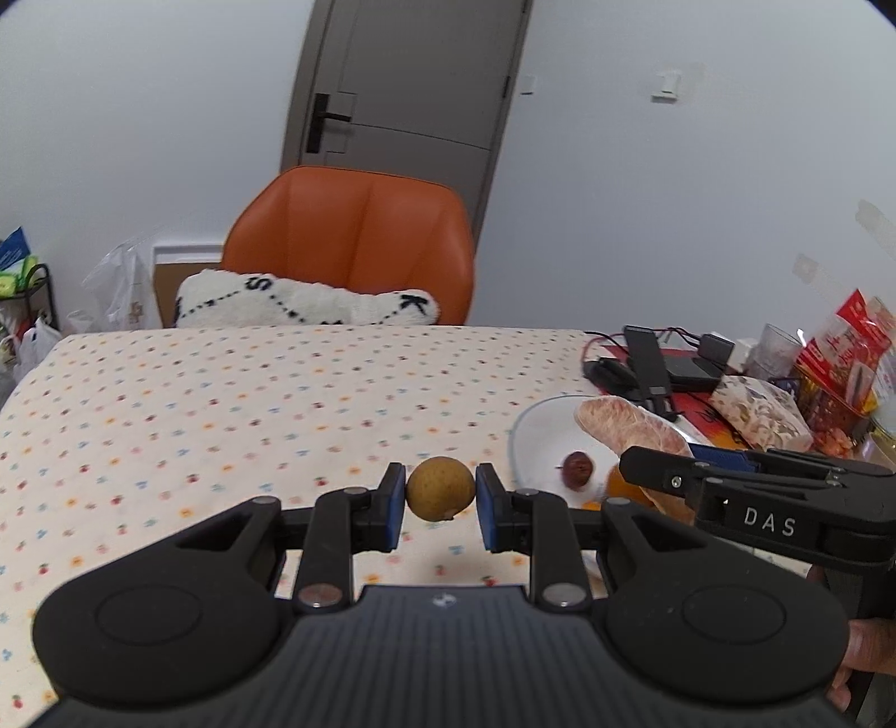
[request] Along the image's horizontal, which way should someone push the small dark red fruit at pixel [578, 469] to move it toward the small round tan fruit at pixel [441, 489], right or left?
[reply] left
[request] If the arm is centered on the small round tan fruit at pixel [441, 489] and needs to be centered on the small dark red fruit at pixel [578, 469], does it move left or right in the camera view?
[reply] right
